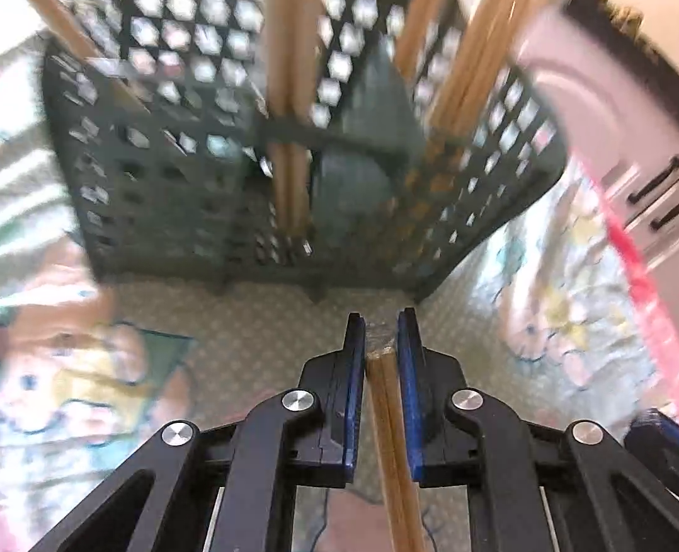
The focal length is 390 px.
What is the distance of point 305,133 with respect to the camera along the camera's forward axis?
4.01 inches

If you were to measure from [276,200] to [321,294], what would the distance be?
0.230 ft

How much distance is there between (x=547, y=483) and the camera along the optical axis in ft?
0.216

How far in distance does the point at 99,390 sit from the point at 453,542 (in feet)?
0.541

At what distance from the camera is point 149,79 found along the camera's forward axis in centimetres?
7.7

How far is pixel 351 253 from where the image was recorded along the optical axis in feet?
0.545

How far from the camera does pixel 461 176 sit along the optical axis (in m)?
0.127

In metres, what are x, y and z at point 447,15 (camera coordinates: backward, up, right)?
(-0.135, 0.111, 0.045)

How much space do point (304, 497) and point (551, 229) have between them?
10.81 inches

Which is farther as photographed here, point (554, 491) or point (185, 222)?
point (185, 222)

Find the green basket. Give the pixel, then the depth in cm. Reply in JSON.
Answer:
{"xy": [276, 186], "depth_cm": 12.3}

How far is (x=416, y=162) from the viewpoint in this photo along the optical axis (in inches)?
4.59

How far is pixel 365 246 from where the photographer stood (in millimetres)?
162

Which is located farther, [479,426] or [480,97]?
[480,97]

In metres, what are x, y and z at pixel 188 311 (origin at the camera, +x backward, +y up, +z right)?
(-0.160, -0.016, -0.066)

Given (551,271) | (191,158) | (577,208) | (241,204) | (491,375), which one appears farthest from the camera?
(577,208)

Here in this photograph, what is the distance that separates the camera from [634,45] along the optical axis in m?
0.377

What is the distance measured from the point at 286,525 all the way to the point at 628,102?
26.86 inches
